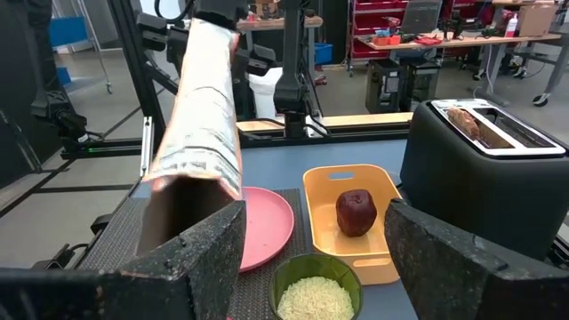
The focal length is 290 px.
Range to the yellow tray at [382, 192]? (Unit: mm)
491 millimetres.

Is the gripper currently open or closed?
The gripper is open, with its two dark fingers spread apart.

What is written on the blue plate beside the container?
The plate beside the container is pink rather than blue, and no writing is visible on it.

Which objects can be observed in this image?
Visible objects include a toaster holding bread, a container with a dark red item, a plate, a bowl of pale grains, a printed tube-like object, and workbenches in the background.

